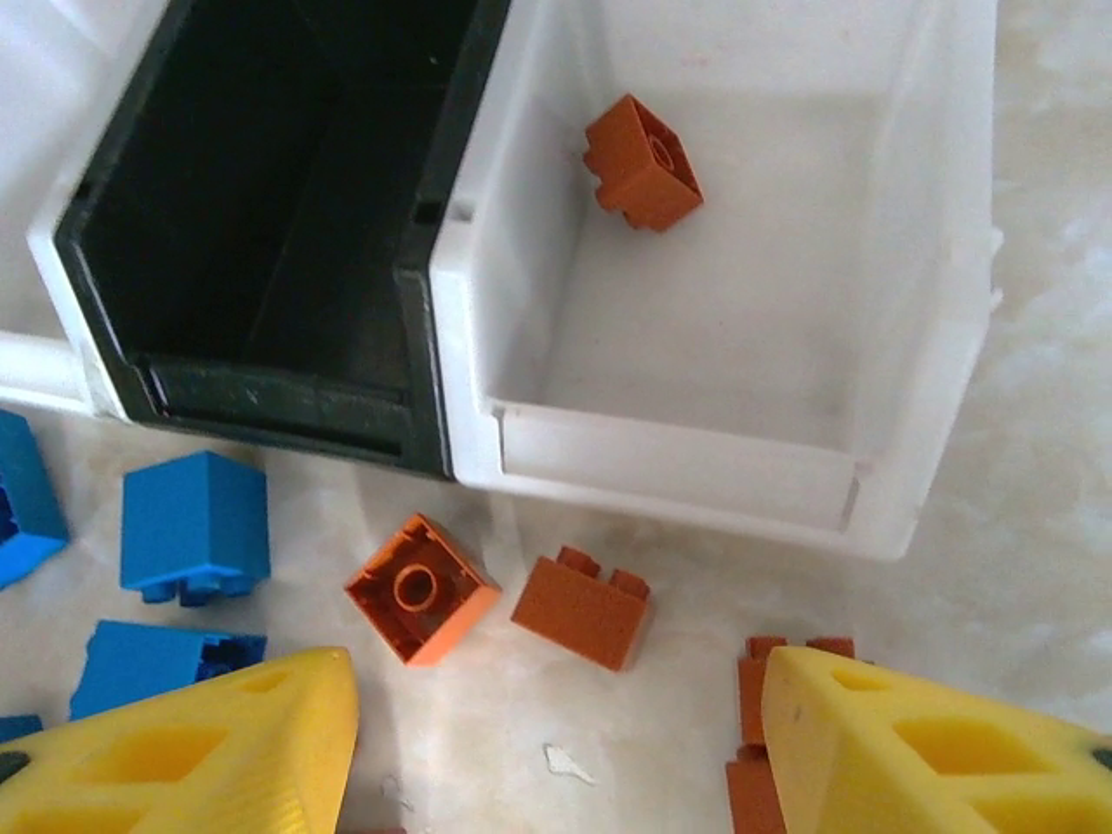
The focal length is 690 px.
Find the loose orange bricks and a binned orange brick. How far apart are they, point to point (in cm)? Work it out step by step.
Loose orange bricks: at (417, 586), depth ≈ 20.3 cm
Binned orange brick: at (643, 160), depth ≈ 21.1 cm
Difference in the image plane ≈ 14.7 cm
Depth difference = 21.1 - 20.3 = 0.8 cm
Straight-line distance = √(difference in the image plane² + depth difference²) = √(14.7² + 0.8²) = 14.7 cm
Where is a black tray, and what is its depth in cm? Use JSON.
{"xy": [297, 190], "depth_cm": 27.8}
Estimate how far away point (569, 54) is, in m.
0.207
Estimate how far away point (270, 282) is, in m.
0.269
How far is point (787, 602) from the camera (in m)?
0.197
